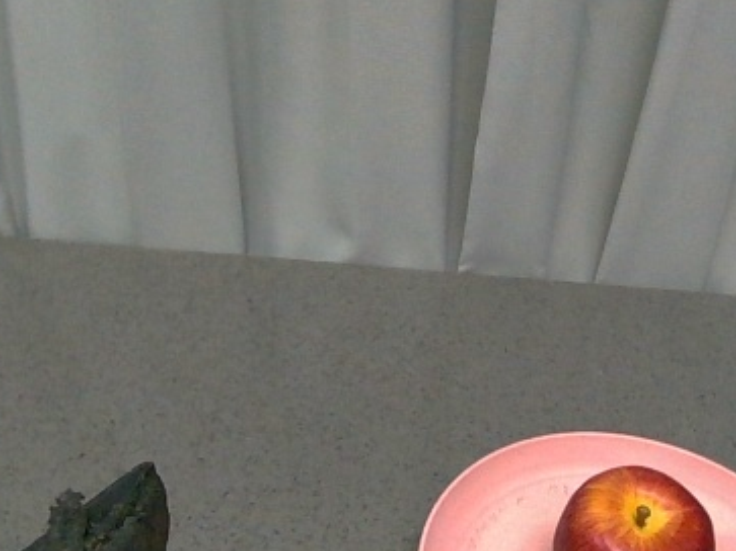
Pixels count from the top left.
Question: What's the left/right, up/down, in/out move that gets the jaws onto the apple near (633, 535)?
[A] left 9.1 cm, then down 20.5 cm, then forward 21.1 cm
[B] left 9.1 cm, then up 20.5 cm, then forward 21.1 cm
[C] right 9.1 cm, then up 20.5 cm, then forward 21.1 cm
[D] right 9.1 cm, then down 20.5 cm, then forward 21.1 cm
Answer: D

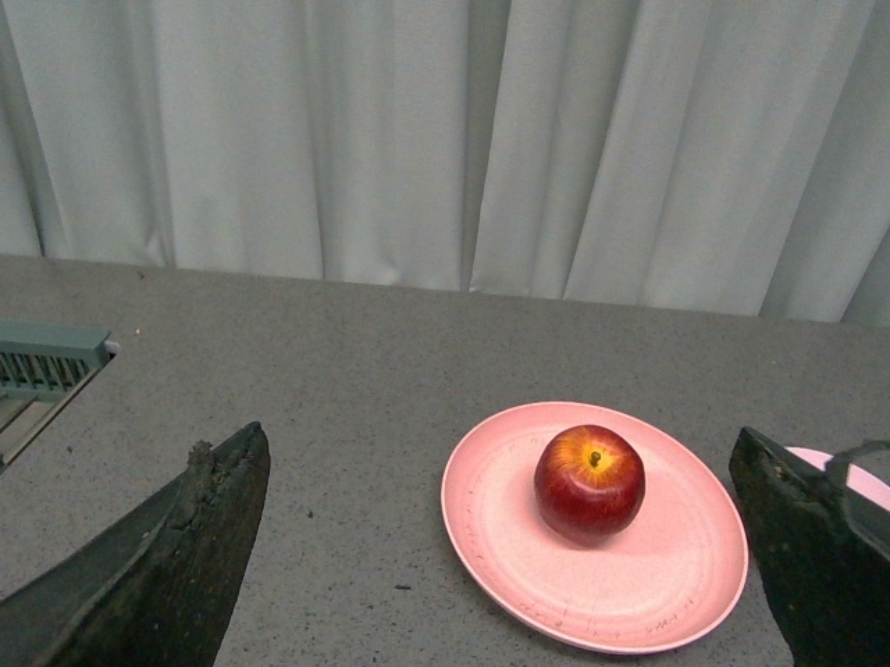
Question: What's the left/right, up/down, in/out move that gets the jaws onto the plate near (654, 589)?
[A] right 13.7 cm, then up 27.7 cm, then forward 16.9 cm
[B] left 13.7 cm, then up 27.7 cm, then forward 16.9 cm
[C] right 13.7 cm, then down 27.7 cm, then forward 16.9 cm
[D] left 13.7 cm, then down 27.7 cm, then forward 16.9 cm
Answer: C

